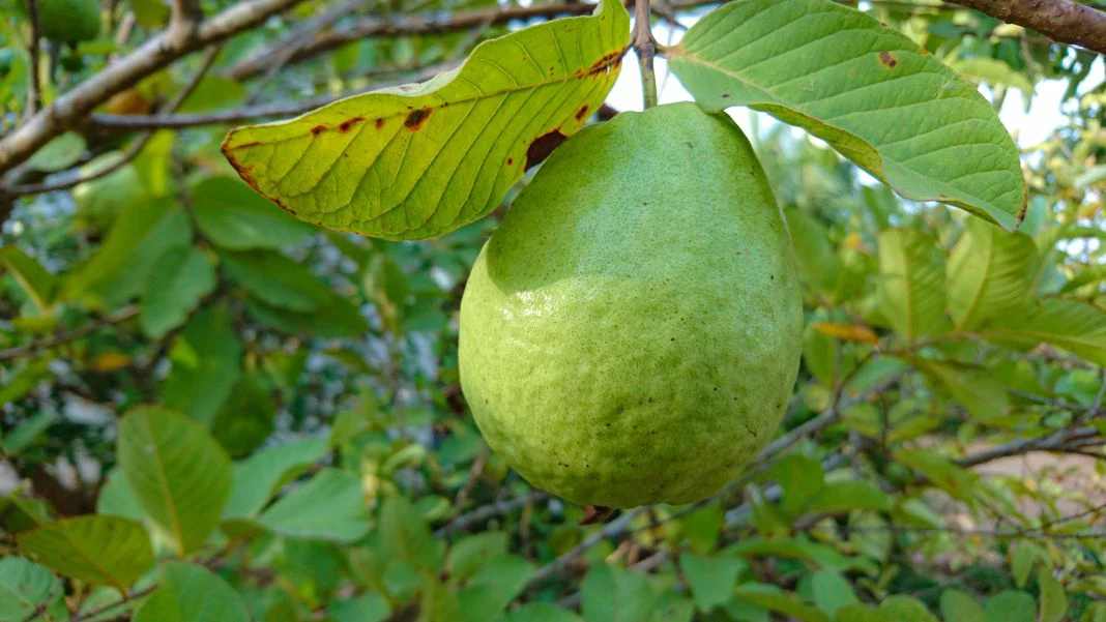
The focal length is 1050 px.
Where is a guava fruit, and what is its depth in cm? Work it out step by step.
Pixel: (636, 313)
Opposite edges: (583, 502), (693, 104)
Apparent size = √((693 - 583)² + (502 - 104)²) = 413 px
Physical size ≈ 9.3 cm
Depth = focal length · physical size / apparent size = 1050 · 9.3 / 413 = 23.6 cm
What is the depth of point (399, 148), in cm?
22.8
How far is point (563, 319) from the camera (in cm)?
23.3
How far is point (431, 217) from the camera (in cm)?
24.1
